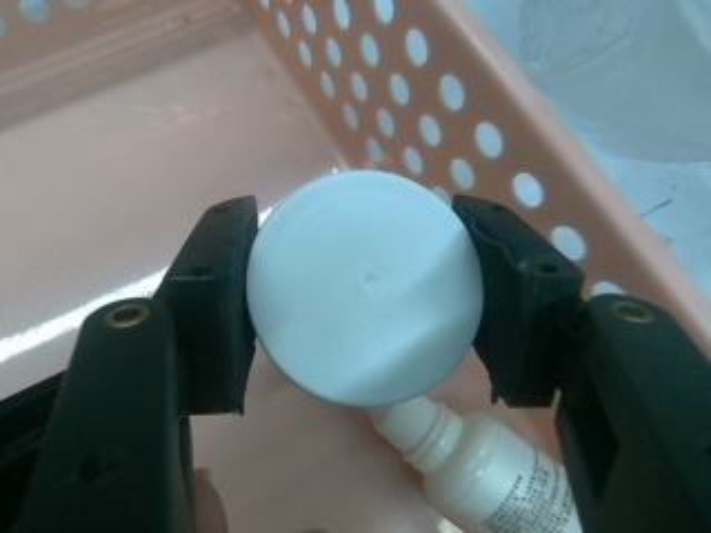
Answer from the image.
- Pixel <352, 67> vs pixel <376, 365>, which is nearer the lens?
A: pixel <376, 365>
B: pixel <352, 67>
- A
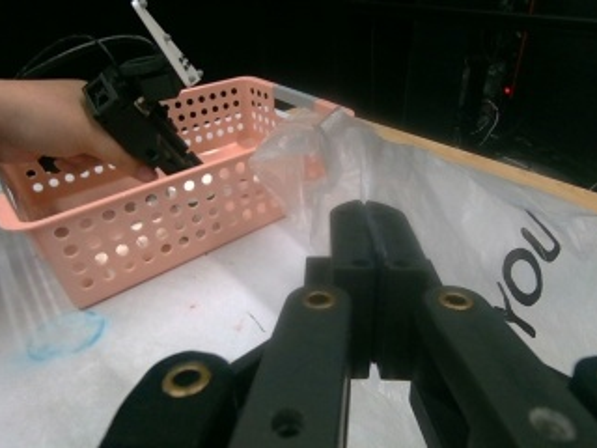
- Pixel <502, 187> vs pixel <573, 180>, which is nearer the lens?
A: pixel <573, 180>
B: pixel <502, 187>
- B
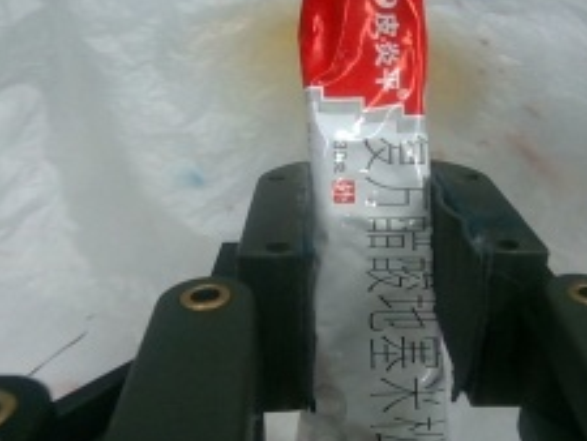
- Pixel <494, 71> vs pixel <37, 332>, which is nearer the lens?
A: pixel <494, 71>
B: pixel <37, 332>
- B
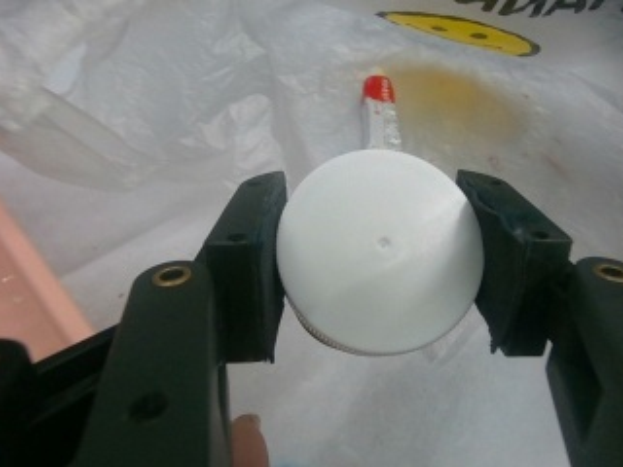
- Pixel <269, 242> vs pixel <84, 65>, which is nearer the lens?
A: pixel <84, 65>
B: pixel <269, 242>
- B
